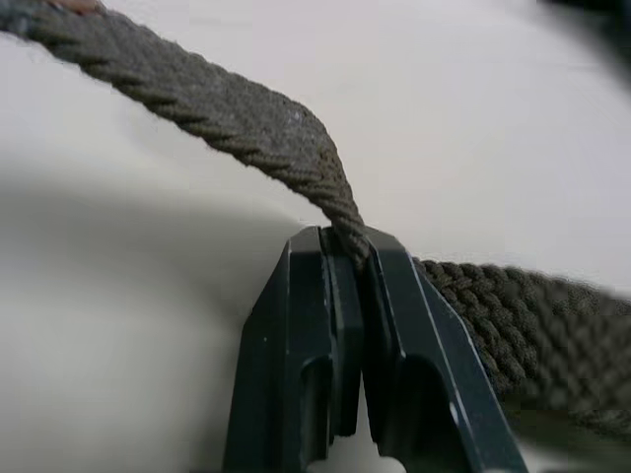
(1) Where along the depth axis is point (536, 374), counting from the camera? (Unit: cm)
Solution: 7.7 cm.
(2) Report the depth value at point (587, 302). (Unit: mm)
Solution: 85 mm.
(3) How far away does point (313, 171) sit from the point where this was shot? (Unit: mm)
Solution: 71 mm.
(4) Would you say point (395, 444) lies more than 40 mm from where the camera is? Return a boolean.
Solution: True
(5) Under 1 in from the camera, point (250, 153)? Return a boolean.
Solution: False
